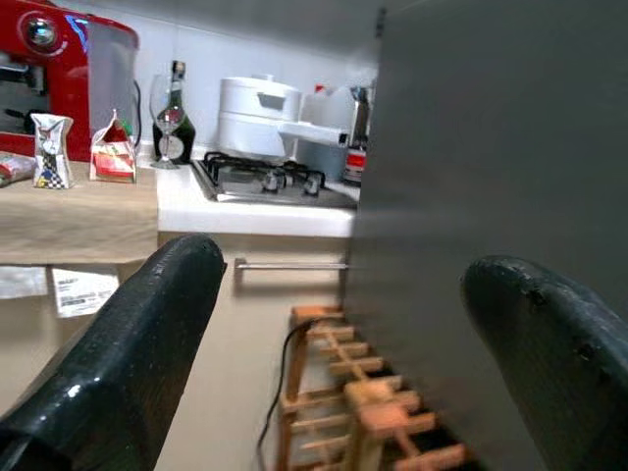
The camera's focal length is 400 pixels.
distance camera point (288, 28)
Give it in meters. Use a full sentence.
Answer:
In camera coordinates, point (288, 28) has a depth of 1.037 metres.
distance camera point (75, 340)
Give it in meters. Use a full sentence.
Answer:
In camera coordinates, point (75, 340) has a depth of 0.061 metres.
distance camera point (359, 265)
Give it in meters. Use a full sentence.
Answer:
In camera coordinates, point (359, 265) has a depth of 0.603 metres.
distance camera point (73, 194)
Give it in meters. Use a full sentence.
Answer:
In camera coordinates, point (73, 194) has a depth of 0.508 metres.
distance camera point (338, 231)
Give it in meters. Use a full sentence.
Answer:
In camera coordinates, point (338, 231) has a depth of 0.628 metres.
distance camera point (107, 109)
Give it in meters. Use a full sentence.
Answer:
In camera coordinates, point (107, 109) has a depth of 0.782 metres.
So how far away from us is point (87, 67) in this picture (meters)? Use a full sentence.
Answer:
The depth of point (87, 67) is 0.743 metres.
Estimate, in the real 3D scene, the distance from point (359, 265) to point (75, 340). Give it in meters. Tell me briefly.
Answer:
Straight-line distance, point (359, 265) to point (75, 340): 0.554 metres.
